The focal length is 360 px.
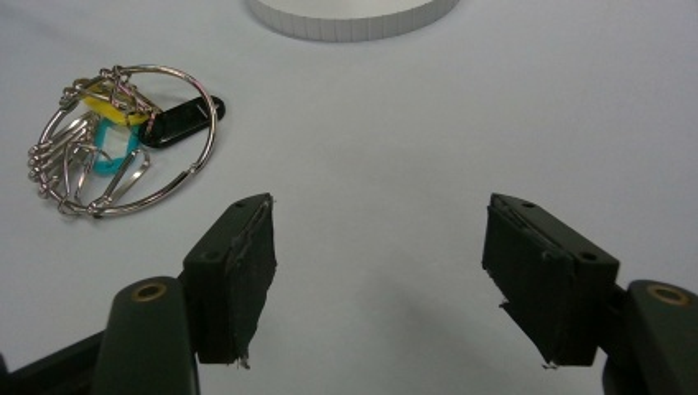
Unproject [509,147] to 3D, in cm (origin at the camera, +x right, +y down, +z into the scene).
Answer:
(8.0, -2.5, 17.8)

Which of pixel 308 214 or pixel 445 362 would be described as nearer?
pixel 445 362

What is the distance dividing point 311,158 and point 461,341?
0.348 feet

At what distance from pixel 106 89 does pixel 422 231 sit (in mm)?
185

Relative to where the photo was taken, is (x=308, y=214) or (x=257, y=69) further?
(x=257, y=69)

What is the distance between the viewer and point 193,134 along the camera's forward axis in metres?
0.193

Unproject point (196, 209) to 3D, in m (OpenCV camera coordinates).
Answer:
(-0.071, 0.006, 0.166)

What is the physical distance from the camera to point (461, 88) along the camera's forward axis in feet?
0.669

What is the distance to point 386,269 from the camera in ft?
0.479

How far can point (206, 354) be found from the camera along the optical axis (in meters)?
0.067

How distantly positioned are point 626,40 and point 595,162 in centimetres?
11.0

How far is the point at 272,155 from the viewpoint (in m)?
0.183

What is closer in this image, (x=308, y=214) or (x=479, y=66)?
(x=308, y=214)

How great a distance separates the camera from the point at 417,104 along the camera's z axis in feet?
0.649

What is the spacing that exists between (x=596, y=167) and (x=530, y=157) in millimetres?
30

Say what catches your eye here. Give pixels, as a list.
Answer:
- key ring (124, 140)

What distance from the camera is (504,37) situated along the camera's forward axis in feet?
0.750

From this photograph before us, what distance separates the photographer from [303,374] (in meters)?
0.126
